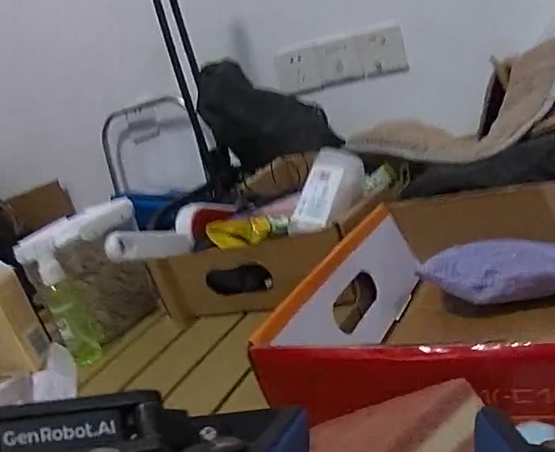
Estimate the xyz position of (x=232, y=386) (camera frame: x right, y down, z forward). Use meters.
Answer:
(-0.034, 0.114, 0.391)

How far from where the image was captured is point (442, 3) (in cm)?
89.6

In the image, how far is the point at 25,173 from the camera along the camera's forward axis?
1.49 meters

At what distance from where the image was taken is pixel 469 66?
91.2cm

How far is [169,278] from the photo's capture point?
0.54 metres

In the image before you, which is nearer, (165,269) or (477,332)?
(477,332)

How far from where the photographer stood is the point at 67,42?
128.2cm

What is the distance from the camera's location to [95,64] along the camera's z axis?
1266 millimetres

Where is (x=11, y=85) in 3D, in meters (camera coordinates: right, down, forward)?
(-0.756, -0.399, 1.407)

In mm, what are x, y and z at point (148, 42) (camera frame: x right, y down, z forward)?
(-300, -409, 1185)

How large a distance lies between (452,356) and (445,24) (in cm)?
82.7

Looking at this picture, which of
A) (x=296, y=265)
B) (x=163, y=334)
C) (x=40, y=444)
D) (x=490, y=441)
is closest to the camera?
(x=490, y=441)

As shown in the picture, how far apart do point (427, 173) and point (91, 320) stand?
36.4 centimetres

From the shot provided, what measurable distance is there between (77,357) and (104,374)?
5.1cm

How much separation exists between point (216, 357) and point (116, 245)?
0.431 ft

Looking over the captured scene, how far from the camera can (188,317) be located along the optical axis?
549 mm

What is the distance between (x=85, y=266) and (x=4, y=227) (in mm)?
1074

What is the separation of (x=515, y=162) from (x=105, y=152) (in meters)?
1.07

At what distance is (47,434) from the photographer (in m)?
0.17

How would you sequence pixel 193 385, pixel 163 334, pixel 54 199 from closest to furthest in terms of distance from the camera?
pixel 193 385
pixel 163 334
pixel 54 199

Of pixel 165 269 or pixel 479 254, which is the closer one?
pixel 479 254

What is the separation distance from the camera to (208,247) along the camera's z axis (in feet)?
1.78

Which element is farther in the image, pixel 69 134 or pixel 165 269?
pixel 69 134
